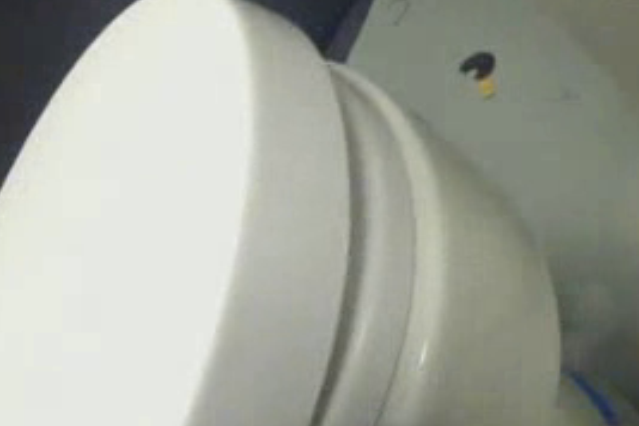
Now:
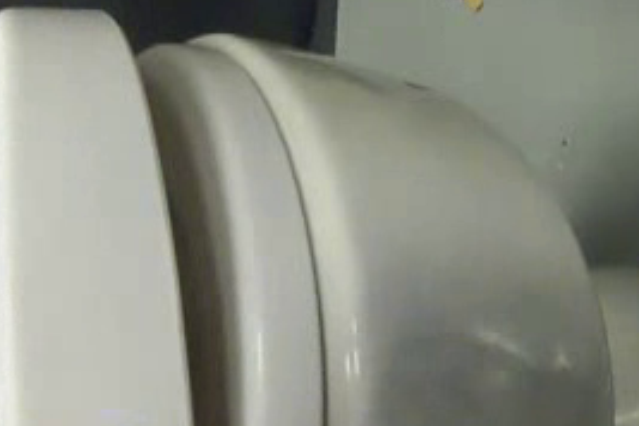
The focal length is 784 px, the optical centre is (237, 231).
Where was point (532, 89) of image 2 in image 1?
[501, 174]
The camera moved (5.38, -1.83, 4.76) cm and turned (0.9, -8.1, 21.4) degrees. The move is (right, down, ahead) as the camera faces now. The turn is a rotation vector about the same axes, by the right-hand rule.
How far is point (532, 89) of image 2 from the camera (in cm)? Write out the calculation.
Match in image 1: (501, 174)
Lens distortion: too large to triangulate
Depth by eye ≈ 58.5 cm
